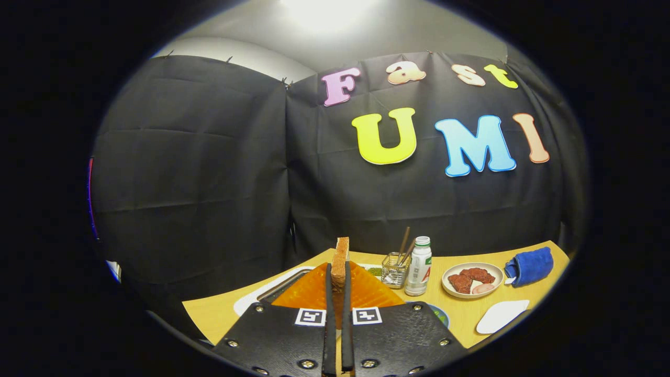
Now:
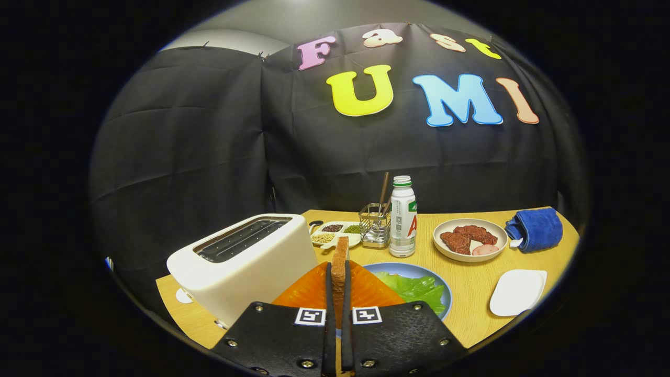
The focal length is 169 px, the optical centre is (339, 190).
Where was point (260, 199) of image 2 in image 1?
[282, 235]
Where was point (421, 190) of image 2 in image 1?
[436, 237]
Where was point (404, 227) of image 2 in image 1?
[420, 275]
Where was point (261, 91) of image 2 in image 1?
[286, 124]
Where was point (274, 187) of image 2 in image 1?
[294, 223]
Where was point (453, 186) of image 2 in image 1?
[464, 231]
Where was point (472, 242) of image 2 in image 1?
[474, 282]
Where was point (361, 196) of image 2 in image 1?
[382, 241]
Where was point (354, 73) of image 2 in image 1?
[379, 116]
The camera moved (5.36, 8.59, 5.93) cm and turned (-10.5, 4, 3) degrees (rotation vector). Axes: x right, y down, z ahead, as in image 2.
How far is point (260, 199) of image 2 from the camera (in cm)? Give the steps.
In image 1: (282, 235)
Lens distortion: too large to triangulate
Estimated depth ~ 89.3 cm
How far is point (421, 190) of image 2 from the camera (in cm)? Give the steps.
In image 1: (436, 237)
Lens distortion: too large to triangulate
Estimated depth ~ 62.2 cm
